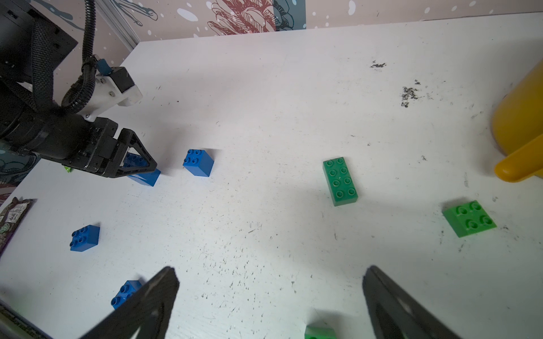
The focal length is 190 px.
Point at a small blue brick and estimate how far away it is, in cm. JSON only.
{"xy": [198, 163], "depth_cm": 32.5}
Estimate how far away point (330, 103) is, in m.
0.37
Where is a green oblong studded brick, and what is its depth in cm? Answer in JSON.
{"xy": [344, 194], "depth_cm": 26.8}
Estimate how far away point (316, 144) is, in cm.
33.6
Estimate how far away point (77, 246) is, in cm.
32.2
